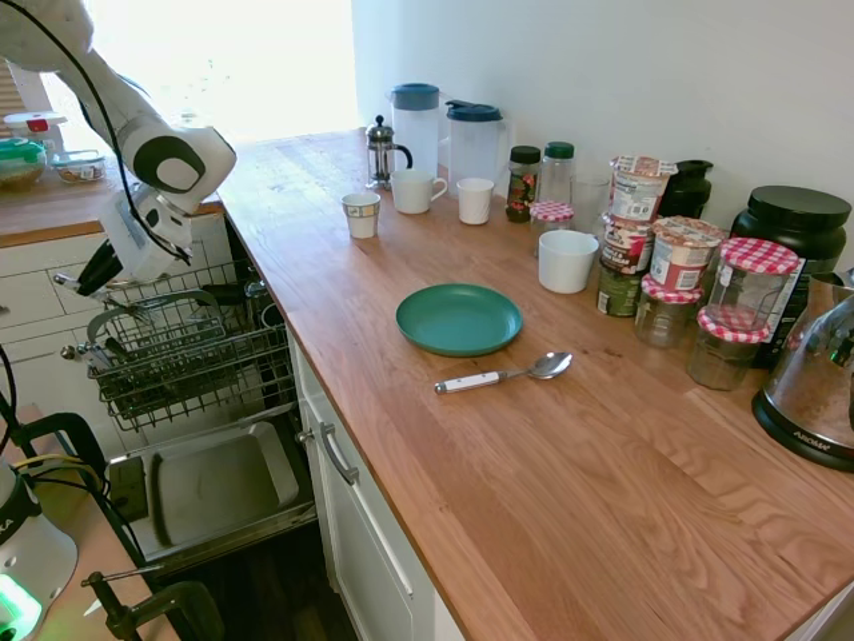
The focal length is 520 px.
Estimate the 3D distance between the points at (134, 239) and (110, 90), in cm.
21.7
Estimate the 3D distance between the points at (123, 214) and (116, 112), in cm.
19.0
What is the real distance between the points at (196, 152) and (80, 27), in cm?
24.2
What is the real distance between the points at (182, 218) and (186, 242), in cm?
4.7
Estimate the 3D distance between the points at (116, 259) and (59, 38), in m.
0.38
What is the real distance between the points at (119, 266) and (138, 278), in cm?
8.1
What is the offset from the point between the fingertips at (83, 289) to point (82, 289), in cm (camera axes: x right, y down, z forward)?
0.6, 0.1, -1.3
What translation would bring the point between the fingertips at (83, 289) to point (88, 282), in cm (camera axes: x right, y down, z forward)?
2.0, -1.0, -1.7
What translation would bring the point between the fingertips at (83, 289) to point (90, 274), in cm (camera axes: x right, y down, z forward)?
2.0, -2.3, -1.4
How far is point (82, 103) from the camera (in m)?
0.74
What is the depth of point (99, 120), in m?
0.74
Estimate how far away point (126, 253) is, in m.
0.82
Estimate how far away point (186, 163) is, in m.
0.76
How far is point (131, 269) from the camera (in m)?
0.80
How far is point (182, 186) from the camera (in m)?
0.79
